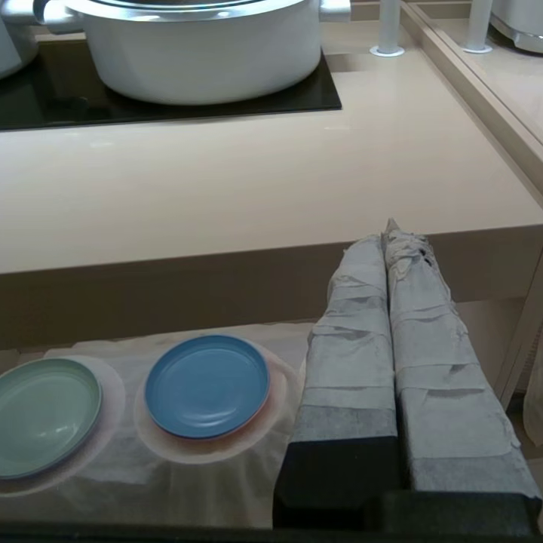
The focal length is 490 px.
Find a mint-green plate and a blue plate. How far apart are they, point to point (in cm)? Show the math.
Mint-green plate: pixel (32, 413), depth ≈ 74.2 cm
Blue plate: pixel (207, 385), depth ≈ 77.6 cm
Offset across the image ≈ 26.4 cm
Depth offset = 77.6 - 74.2 = 3.4 cm
Straight-line distance = √(offset across the image² + depth offset²) = √(26.4² + 3.4²) = 26.6 cm
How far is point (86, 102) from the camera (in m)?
0.627
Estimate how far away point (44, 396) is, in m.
0.760
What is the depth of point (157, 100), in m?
0.599
